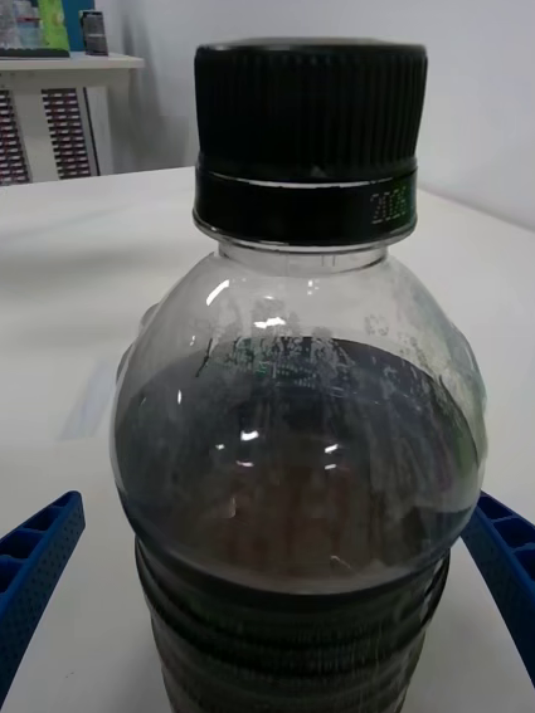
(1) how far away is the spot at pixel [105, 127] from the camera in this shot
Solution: 2471 mm or so.
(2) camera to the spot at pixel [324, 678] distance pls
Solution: The depth is 90 mm.
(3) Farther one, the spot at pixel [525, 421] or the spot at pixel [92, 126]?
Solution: Looks like the spot at pixel [92, 126].
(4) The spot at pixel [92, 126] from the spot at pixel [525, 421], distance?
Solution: Approximately 2971 mm.
